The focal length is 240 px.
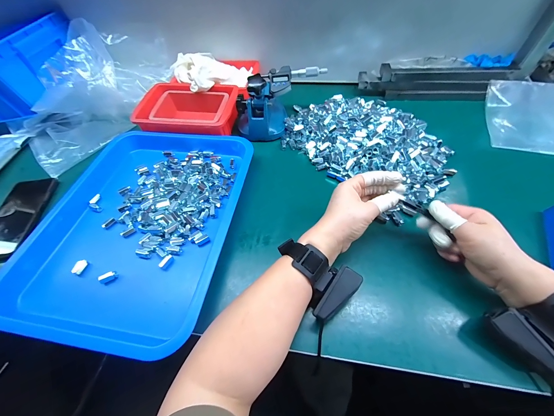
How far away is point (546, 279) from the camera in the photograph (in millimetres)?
253

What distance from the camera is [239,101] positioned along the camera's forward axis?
1.581 feet

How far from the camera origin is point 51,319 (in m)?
0.307

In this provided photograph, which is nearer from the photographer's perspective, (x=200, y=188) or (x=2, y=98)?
(x=200, y=188)

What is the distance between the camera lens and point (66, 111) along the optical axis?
0.545 metres

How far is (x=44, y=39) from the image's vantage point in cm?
54.2

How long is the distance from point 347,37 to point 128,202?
0.580 m

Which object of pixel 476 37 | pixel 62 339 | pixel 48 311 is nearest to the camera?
pixel 62 339

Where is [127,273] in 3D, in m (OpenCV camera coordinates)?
(-0.223, 0.097, 0.363)

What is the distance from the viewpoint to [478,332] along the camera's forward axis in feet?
0.957

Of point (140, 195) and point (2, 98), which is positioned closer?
point (140, 195)

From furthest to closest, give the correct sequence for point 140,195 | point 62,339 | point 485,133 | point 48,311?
point 485,133 > point 140,195 > point 48,311 > point 62,339

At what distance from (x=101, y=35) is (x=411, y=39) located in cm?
71.7

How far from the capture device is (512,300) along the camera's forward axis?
0.272 meters

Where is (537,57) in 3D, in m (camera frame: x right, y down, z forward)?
(0.538, -0.310, 0.505)

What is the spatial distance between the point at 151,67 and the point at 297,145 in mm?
444

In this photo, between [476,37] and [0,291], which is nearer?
[0,291]

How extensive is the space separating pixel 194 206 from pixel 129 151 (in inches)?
9.12

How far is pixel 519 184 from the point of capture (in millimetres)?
423

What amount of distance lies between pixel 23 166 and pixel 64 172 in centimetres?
8.8

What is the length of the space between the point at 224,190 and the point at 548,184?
55.8 cm

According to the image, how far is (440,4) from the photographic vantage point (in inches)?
19.86

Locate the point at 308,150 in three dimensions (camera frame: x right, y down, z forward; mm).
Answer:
(63, -113, 482)
